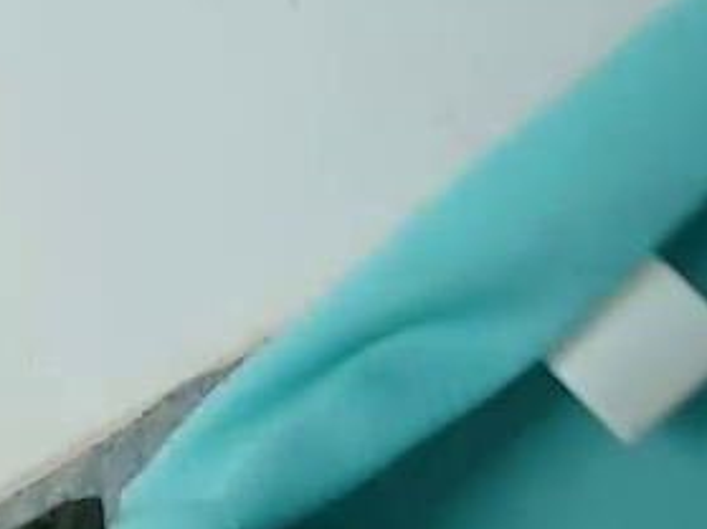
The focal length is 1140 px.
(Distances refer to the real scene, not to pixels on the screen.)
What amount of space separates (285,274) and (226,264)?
0.028 metres

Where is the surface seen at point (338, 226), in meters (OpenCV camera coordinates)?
(-0.007, -0.017, 0.513)

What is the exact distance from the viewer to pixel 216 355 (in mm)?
533

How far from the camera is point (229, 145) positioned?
47.6 centimetres

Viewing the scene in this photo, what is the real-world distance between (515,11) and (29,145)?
20.0 centimetres

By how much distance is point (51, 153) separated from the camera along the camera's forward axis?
0.455m

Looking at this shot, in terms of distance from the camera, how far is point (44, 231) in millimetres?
476

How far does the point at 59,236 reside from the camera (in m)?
0.479

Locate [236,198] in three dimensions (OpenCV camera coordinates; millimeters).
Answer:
(-50, -28, 492)

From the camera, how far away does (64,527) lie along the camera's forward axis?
0.121 meters

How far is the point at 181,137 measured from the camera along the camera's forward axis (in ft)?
1.536

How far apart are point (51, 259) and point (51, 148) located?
55mm

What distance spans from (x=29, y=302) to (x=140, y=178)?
0.079 metres

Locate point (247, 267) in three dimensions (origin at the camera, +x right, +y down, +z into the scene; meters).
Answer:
(-0.047, 0.001, 0.514)

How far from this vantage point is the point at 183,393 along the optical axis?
0.528 m

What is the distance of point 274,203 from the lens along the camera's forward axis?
498mm
